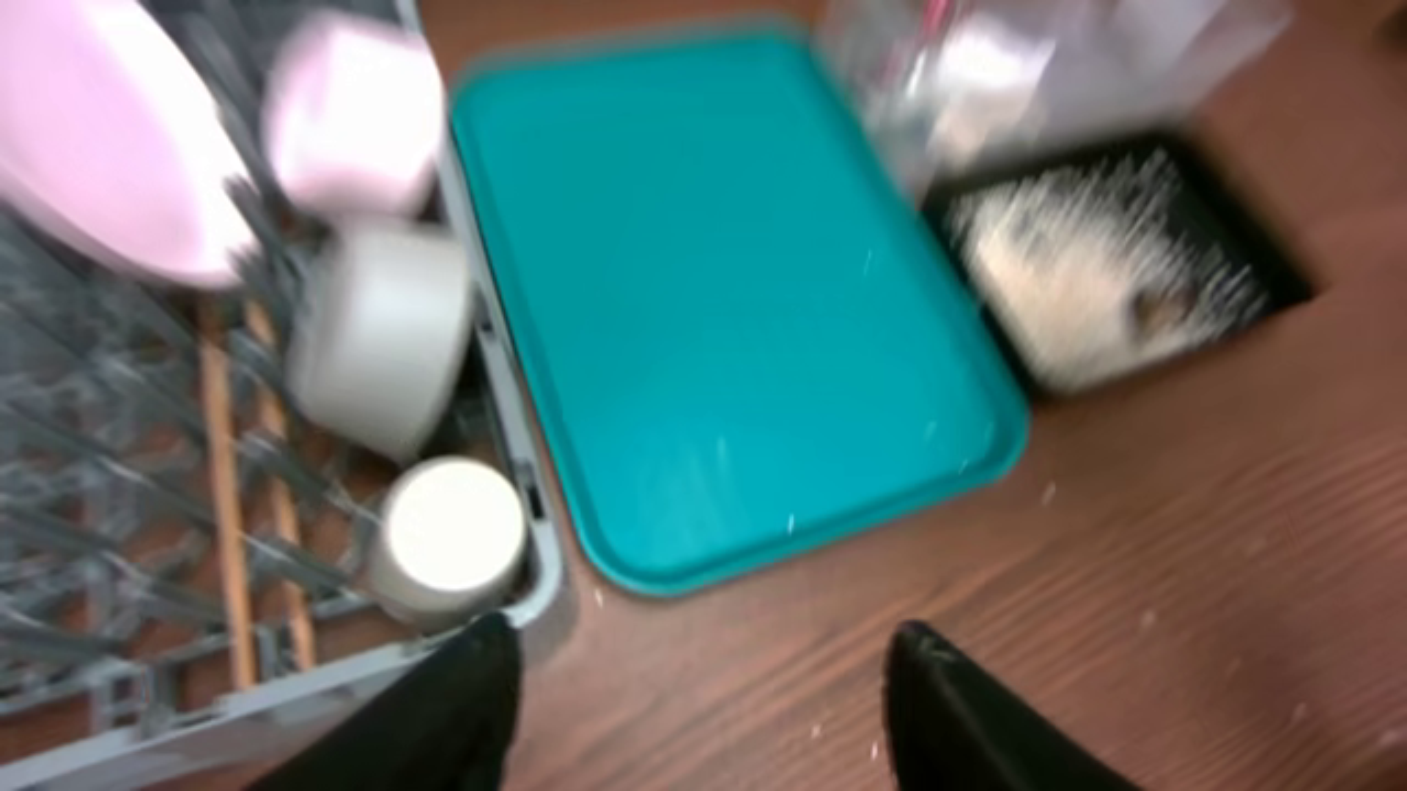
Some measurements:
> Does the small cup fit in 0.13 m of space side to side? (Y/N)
Y
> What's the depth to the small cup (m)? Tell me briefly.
Around 0.300 m.
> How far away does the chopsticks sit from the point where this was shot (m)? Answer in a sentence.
It's roughly 0.369 m from the lens.
